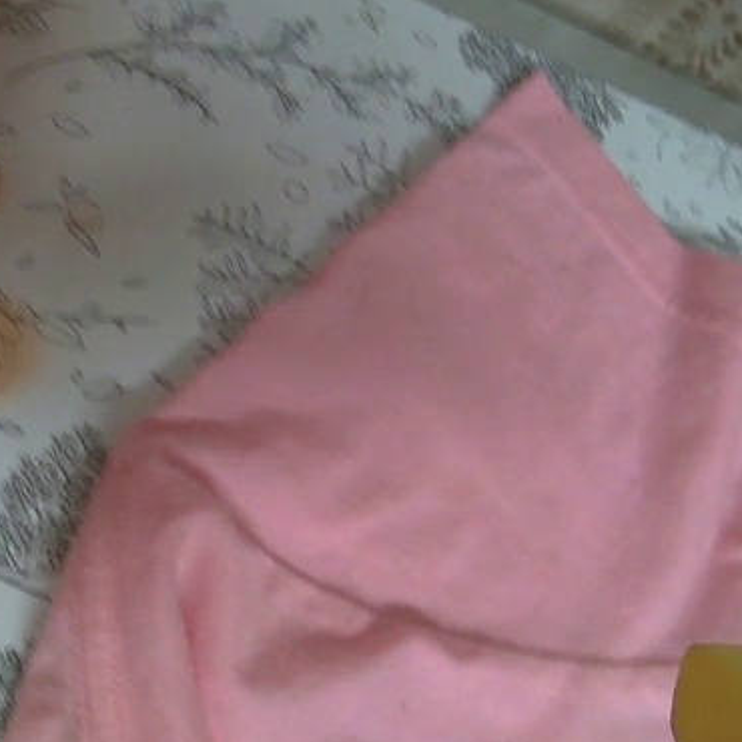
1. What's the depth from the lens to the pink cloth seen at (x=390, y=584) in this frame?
7.6 inches
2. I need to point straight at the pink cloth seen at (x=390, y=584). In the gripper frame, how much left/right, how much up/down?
1.0 inches right / 2.1 inches down
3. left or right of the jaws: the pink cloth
right
